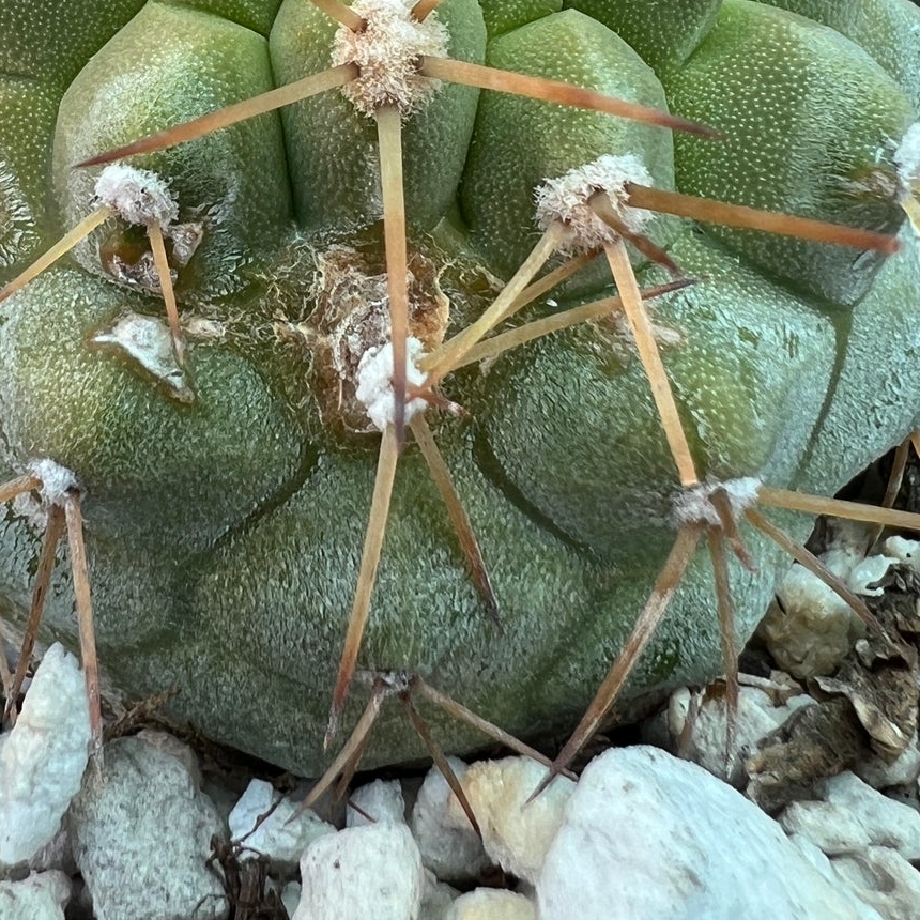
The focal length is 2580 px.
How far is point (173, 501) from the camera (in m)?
0.138
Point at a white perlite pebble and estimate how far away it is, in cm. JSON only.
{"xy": [676, 873], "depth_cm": 13.2}
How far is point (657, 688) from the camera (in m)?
0.151
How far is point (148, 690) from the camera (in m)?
0.151
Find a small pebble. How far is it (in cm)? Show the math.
Position in the image: (41, 760)
Opposite edges: (12, 867), (67, 653)
Apparent size = √((67 − 12)² + (867 − 653)²) = 221 px
Physical size ≈ 1.2 cm
Depth = focal length × physical size ÷ apparent size = 2580 × 1.2 ÷ 221 = 14.0 cm
